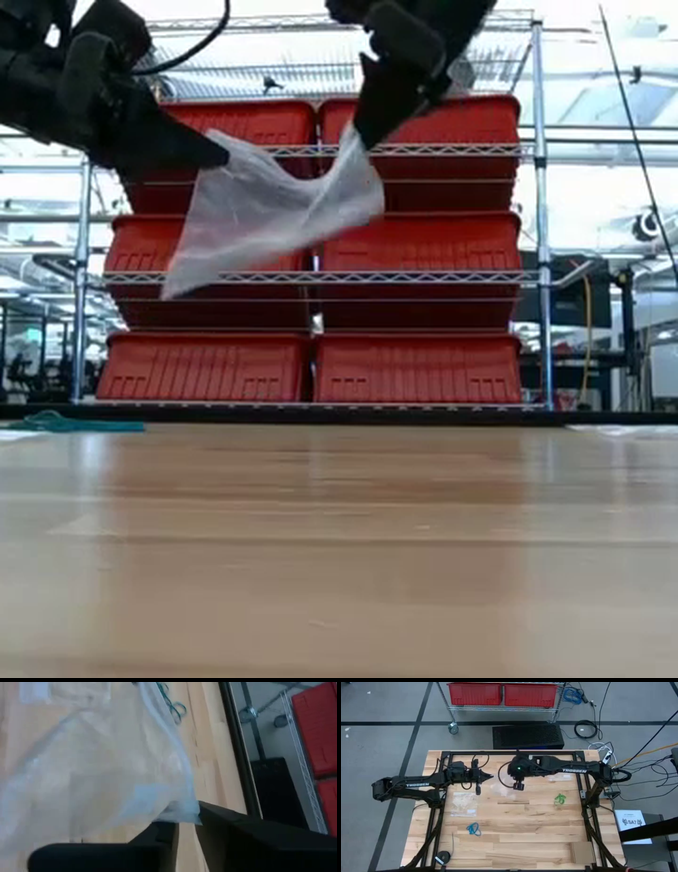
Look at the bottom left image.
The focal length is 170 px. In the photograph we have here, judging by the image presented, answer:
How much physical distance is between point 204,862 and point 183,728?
0.28 meters

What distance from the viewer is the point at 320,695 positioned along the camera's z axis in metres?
1.00

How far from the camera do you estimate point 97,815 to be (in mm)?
292

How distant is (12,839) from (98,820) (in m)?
0.12

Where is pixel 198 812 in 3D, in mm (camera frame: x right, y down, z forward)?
(16, 19, 92)

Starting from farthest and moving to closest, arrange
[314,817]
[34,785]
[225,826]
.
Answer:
[314,817]
[34,785]
[225,826]

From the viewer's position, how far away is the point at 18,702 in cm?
29.6

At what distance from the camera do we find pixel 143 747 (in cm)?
34.9

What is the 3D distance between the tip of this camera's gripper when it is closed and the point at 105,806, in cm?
22.9

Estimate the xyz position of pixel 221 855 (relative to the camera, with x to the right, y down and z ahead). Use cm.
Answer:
(2.0, 3.0, 6.6)

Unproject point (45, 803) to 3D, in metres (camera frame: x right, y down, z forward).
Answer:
(-0.199, 0.041, 0.271)

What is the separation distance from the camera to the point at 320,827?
0.92 meters

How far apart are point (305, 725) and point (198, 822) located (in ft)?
4.26

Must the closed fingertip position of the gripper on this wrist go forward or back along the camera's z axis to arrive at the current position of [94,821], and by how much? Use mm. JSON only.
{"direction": "forward", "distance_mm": 180}

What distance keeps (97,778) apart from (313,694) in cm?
133.2

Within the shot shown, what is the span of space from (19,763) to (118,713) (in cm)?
19.1

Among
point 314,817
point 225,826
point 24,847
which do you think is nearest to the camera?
point 225,826

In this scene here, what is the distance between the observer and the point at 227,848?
6.1cm

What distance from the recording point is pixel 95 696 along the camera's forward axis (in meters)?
0.34

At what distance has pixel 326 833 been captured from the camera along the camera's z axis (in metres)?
0.91

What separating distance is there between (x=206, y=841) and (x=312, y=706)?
134.7 cm

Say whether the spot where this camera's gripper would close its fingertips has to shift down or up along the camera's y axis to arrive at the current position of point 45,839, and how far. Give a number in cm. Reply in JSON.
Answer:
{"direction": "down", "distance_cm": 7.5}

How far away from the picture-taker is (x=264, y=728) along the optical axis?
1547 mm

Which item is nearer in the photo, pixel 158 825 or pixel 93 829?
pixel 158 825

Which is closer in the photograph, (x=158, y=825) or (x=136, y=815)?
(x=158, y=825)

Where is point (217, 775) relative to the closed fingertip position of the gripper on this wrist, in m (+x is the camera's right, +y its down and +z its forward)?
(0.099, -0.025, 0.281)

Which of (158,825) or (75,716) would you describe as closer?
(158,825)
